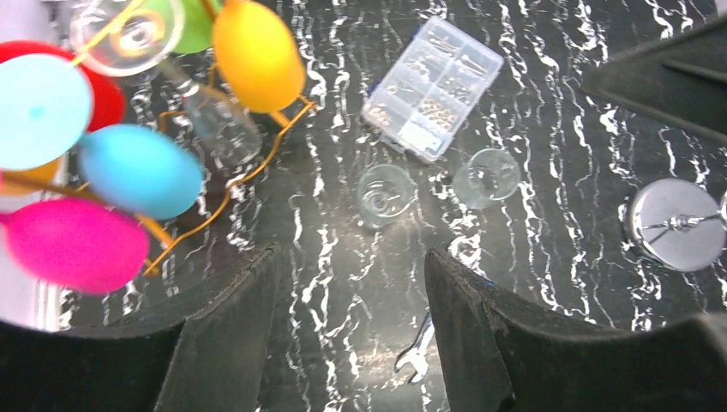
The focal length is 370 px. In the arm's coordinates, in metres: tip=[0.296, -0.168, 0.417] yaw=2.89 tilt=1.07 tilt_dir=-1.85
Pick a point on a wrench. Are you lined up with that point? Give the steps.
Wrench: pixel (412, 356)
Going straight down, the gripper lands at: (343, 273)
Offset right in the image ≈ 0.098 m
Offset up in the image ≈ -0.117 m
Image right, in the arm's axes = (cos(yaw), sin(yaw)) = (cos(2.89), sin(2.89)) = (-0.969, 0.249)
Image up, in the arm's axes = (-sin(yaw), cos(yaw)) = (-0.249, -0.969)
Move = offset right × image right + offset up × image up = 0.098 × (-0.969, 0.249) + (-0.117) × (-0.249, -0.969) = (-0.066, 0.138) m
New position = tip + move = (0.296, -0.168) + (-0.066, 0.138) = (0.230, -0.030) m
Length of the move = √((-0.066)² + 0.138²) = 0.153 m
Lined up (within 0.02 m)? 0.153 ≥ 0.02, so no
